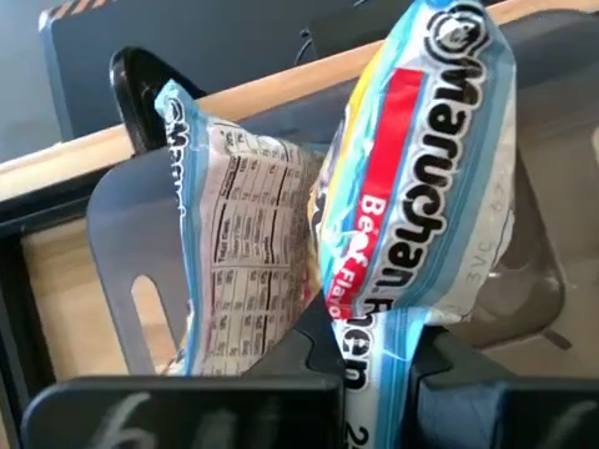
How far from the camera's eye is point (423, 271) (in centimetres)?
6.8

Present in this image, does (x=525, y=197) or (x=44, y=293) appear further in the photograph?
(x=44, y=293)

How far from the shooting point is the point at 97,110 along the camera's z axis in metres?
1.21

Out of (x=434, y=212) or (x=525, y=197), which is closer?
(x=434, y=212)

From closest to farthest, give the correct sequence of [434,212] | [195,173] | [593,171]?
[434,212] < [195,173] < [593,171]

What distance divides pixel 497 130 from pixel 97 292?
0.24 m

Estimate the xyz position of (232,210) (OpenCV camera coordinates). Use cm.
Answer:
(-2.1, -0.4, 12.8)

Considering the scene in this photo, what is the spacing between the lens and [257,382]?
3.5 centimetres

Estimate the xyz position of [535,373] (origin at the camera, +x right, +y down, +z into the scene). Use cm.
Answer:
(12.3, 7.7, 20.1)

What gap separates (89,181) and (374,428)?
0.716ft

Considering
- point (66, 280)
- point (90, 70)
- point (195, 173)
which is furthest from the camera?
point (90, 70)

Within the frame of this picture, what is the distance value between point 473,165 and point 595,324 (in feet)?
0.62

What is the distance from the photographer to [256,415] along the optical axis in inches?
1.40

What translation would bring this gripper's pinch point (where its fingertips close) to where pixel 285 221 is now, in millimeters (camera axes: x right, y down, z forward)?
(-21, -21, 32)

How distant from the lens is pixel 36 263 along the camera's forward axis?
0.818ft

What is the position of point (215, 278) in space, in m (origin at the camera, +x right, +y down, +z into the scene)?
(-0.026, 0.017, 0.129)

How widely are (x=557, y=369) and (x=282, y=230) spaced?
0.549ft

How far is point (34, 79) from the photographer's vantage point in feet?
4.22

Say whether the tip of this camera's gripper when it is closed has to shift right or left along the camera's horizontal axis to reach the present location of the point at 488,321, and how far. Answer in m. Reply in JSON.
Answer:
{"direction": "right", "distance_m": 0.082}

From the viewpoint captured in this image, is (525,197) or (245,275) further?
(525,197)

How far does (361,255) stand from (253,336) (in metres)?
0.08

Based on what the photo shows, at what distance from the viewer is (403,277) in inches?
2.68

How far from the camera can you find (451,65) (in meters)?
0.06

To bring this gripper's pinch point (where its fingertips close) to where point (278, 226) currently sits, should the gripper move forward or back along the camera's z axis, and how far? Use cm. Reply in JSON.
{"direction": "forward", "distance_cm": 3.0}

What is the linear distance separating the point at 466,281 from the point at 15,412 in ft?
0.88

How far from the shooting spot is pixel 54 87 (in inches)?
49.42

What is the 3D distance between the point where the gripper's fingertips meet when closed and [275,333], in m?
0.04
